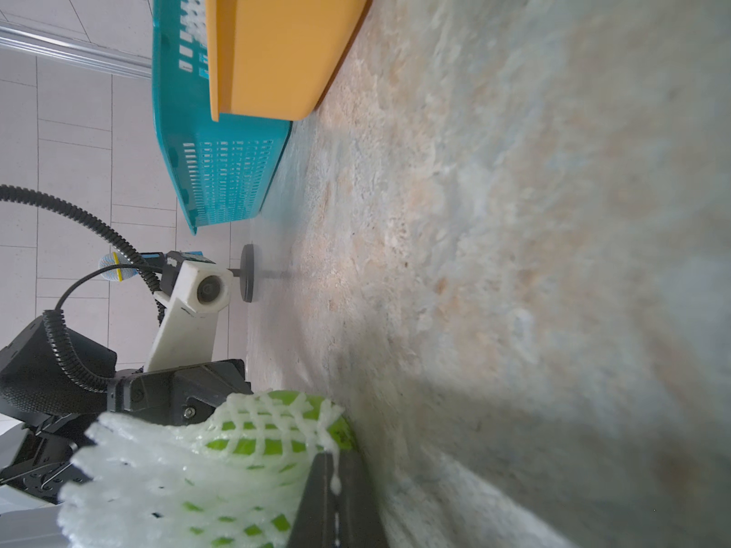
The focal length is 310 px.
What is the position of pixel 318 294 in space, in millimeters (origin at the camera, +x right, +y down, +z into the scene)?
(-32, 13, 200)

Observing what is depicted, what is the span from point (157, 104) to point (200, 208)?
19.9 cm

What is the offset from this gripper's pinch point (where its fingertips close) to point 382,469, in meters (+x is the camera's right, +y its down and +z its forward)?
(0.015, 0.017, 0.027)

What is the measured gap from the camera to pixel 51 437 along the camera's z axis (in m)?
0.222

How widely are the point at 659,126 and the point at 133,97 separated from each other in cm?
91.5

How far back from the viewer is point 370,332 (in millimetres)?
134

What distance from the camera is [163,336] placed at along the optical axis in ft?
0.712

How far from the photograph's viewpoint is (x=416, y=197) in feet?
0.351

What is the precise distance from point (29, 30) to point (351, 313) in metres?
0.910

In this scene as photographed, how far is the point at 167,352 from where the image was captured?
8.68 inches

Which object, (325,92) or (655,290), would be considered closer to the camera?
(655,290)

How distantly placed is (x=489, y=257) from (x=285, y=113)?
0.558 feet

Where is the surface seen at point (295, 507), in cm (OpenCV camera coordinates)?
(-2.5, 7.8, 10.4)

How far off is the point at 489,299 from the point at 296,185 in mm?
223

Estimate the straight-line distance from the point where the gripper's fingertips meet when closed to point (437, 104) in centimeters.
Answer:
10.8

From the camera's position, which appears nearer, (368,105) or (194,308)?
(368,105)

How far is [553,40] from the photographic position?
2.69 inches

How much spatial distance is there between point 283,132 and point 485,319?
0.268 m

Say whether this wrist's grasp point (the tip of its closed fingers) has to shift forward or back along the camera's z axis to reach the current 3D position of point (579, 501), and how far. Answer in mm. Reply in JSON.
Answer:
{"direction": "back", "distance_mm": 34}

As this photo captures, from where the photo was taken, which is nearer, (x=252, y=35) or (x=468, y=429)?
(x=468, y=429)

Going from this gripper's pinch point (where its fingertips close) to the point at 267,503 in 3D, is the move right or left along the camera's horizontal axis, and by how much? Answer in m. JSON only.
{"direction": "left", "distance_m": 0.027}

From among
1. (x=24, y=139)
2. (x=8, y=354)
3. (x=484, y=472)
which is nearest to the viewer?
(x=484, y=472)

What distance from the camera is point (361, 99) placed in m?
0.148

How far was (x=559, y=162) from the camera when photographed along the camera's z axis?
6.5cm

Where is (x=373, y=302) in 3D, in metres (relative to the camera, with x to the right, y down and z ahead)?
(0.002, 0.012, 0.131)

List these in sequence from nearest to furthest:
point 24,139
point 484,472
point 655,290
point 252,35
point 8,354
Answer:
point 655,290 → point 484,472 → point 252,35 → point 8,354 → point 24,139

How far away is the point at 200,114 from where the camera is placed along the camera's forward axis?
0.764ft
